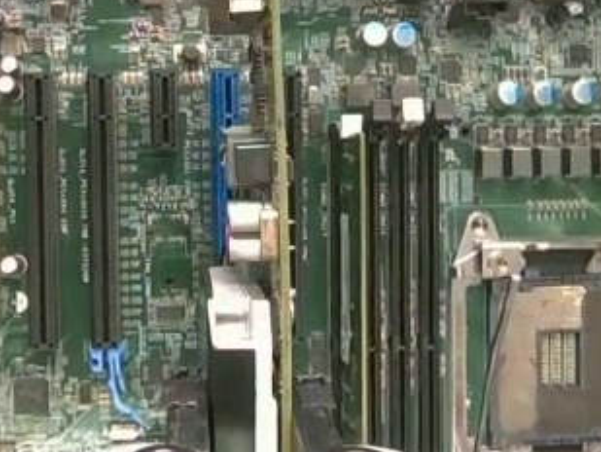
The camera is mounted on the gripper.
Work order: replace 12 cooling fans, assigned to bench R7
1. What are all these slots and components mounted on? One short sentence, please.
They are mounted on a green computer circuit board.
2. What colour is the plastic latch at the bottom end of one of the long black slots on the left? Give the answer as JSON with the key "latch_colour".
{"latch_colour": "blue"}
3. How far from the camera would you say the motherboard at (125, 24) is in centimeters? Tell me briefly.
24.6 cm or so.
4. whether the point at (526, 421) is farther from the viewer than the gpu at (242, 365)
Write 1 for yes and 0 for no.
1
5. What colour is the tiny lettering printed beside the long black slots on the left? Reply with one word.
White
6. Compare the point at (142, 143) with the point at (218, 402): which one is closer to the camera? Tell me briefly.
Going with the point at (218, 402).
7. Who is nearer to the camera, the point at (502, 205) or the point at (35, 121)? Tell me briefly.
The point at (35, 121) sits closer.
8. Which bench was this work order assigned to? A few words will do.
Bench R7
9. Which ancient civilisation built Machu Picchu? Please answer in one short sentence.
Machu Picchu was built by the Inca in the 15th century.
